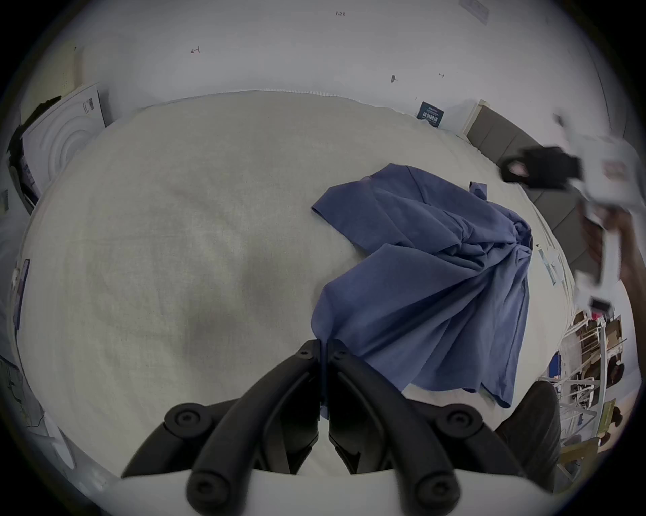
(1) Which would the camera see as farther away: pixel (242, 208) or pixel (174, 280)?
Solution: Pixel (242, 208).
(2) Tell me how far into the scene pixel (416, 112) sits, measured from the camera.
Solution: About 31.4 inches.
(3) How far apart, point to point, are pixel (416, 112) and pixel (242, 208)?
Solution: About 46.3 inches.
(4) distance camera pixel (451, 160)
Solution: About 16.9 inches.
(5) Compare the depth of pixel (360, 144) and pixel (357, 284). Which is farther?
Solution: Pixel (360, 144).
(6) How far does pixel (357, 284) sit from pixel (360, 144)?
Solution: About 11.5 inches.
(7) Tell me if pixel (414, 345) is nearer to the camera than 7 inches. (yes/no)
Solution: Yes.
